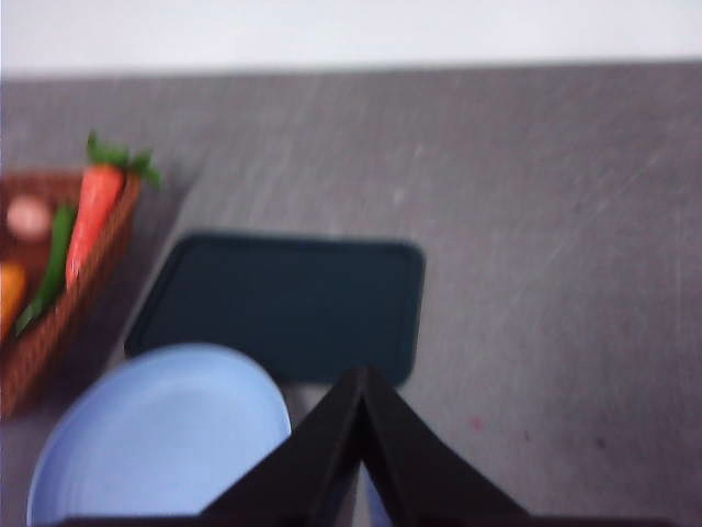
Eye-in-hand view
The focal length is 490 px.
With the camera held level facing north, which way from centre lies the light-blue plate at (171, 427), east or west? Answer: west
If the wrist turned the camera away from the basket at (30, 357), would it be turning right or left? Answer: right
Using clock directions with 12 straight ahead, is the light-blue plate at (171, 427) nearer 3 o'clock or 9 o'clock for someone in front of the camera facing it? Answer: 3 o'clock
